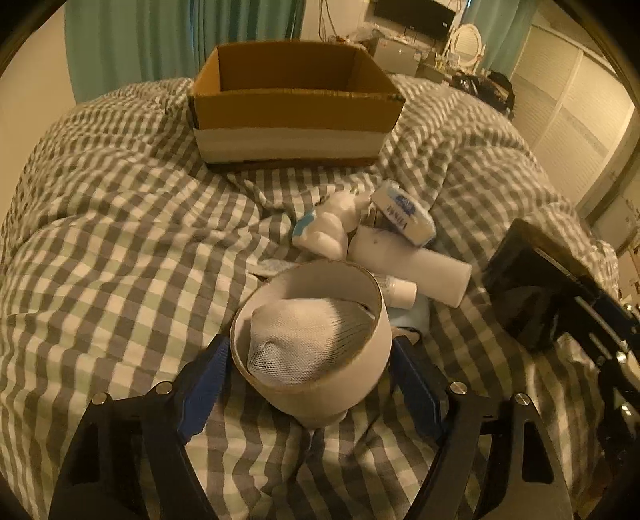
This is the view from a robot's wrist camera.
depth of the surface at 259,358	96mm.
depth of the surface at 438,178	238mm.
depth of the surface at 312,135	230mm.
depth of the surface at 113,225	118mm.
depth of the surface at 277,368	92mm.
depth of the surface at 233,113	187mm.
